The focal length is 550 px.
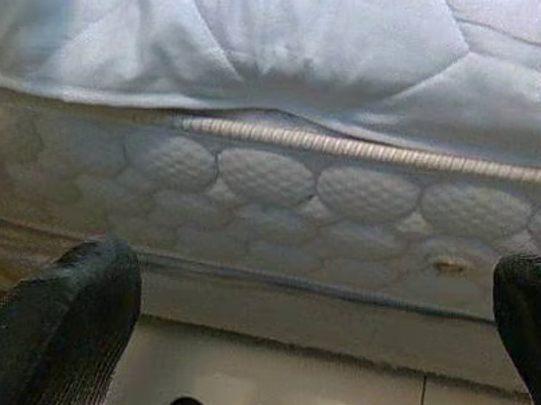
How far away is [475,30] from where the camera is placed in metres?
0.276

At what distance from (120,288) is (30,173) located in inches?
15.79

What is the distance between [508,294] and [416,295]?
1.314ft

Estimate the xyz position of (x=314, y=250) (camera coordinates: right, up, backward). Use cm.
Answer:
(3.6, -3.9, -44.1)

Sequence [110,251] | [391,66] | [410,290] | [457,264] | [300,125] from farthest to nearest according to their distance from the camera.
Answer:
[410,290] → [457,264] → [300,125] → [391,66] → [110,251]

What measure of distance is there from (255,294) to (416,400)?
27.4 centimetres

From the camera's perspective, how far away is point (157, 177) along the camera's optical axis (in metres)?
0.401

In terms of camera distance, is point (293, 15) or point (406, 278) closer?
point (293, 15)

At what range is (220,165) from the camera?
372mm

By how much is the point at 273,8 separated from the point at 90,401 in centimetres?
25.6

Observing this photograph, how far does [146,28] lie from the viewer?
31.5cm

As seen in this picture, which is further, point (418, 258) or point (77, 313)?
point (418, 258)

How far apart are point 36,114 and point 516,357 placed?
357mm

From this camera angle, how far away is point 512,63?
274mm

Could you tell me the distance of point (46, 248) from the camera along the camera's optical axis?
1.970ft

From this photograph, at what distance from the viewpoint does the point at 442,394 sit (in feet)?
2.234

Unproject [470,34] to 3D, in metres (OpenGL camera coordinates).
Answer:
(0.102, 0.086, -0.276)

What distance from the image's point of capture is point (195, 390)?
2.438 ft

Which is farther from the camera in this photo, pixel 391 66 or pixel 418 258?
pixel 418 258

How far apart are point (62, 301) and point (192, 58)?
0.260m

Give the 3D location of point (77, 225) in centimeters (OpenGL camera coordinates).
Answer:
(-18.5, -2.3, -52.3)

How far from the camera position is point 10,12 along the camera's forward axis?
339 millimetres

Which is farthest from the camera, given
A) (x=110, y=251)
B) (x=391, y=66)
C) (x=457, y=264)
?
(x=457, y=264)
